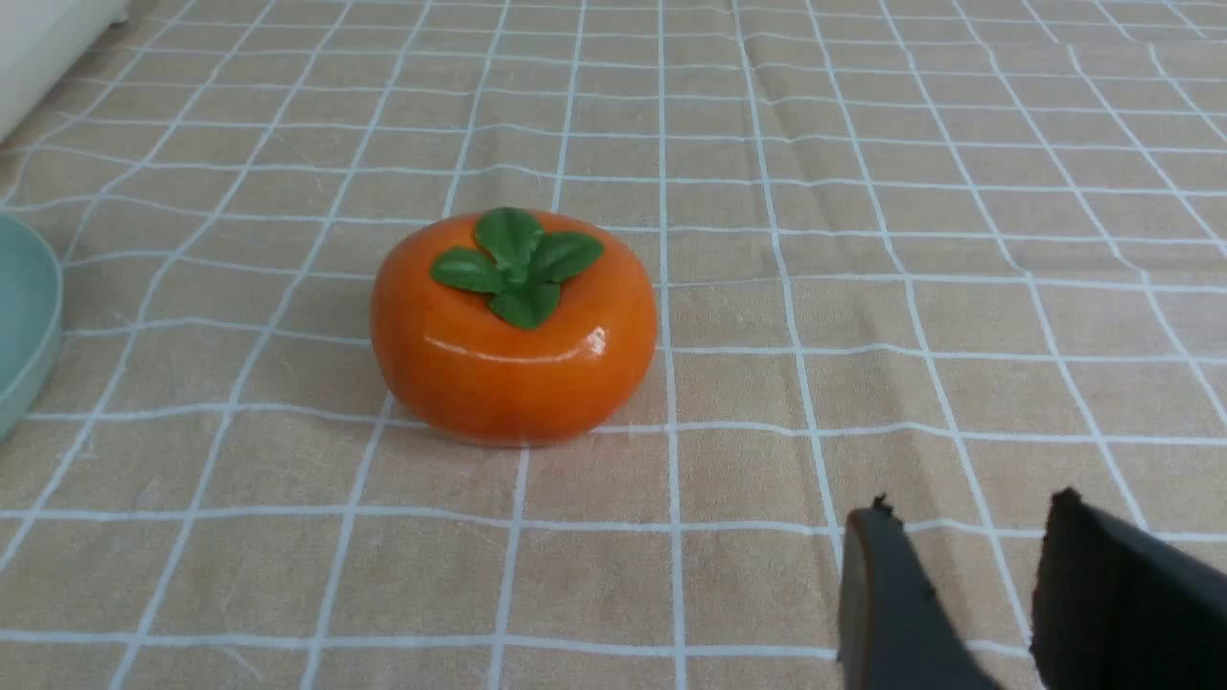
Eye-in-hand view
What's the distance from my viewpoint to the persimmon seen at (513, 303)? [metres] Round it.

0.25 metres

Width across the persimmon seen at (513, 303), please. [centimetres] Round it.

9 centimetres

